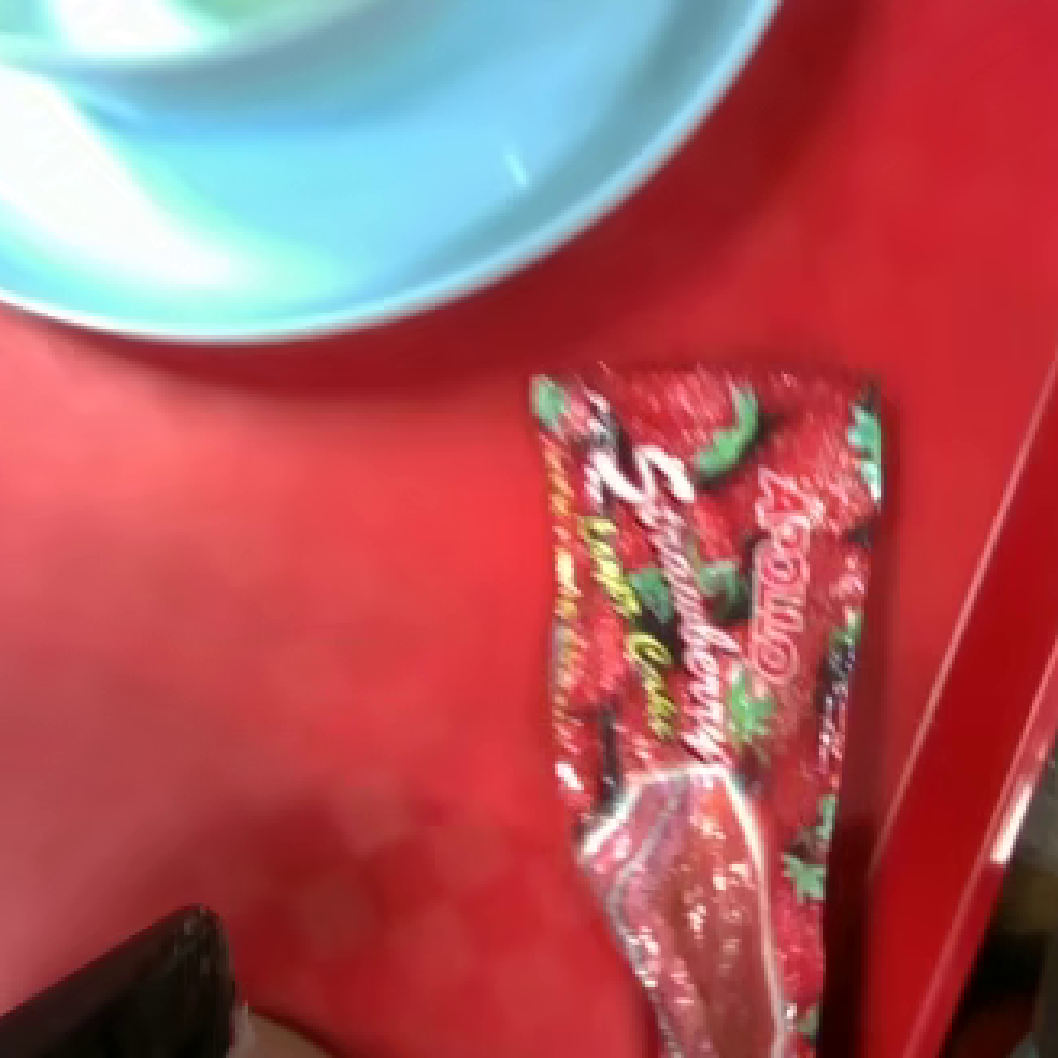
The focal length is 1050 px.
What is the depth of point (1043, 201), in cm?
18.6
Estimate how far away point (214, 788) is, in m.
0.175
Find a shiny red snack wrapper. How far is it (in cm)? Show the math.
Location: (701, 743)
Opposite edges: (554, 769), (841, 760)
Size in the image = √((841 - 554)² + (769 - 760)²) = 287 px
Physical size ≈ 4.7 cm
Distance from the camera = focal length × physical size / size in the image = 1050 × 4.7 / 287 = 17.2 cm
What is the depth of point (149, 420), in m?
0.177
